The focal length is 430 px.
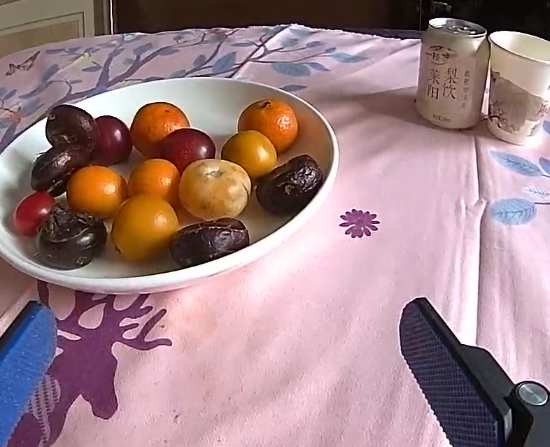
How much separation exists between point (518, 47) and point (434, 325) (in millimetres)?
338

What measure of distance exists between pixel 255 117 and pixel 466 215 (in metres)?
0.165

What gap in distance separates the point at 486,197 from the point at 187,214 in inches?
8.23

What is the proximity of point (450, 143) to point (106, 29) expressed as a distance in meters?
1.088

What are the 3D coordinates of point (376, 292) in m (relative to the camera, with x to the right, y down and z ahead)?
(0.056, 0.039, 0.232)

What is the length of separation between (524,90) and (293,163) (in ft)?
0.690

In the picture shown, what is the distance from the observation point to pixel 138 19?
111.2 centimetres

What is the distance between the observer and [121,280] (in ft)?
0.633

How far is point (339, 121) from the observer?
14.77 inches

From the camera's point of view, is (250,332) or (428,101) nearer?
(250,332)

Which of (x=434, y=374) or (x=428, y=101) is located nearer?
(x=434, y=374)

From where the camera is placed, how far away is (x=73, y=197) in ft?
0.826

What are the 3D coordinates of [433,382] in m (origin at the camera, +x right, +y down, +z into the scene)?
(0.039, 0.039, 0.096)

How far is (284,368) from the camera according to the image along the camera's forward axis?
7.86 inches

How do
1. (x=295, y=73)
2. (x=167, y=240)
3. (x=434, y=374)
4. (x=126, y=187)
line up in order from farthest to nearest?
(x=295, y=73) > (x=126, y=187) > (x=167, y=240) > (x=434, y=374)

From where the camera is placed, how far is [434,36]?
32.4 cm

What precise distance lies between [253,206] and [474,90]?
22.0cm

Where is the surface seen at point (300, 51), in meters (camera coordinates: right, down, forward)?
(0.035, -0.211, 0.502)

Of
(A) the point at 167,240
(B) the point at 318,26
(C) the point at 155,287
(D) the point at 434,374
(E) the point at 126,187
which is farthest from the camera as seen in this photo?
(B) the point at 318,26

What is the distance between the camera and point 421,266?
9.58 inches

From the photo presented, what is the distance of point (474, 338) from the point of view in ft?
0.663

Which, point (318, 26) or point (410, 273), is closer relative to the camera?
point (410, 273)

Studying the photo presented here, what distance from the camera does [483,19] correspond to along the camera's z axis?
92.6cm
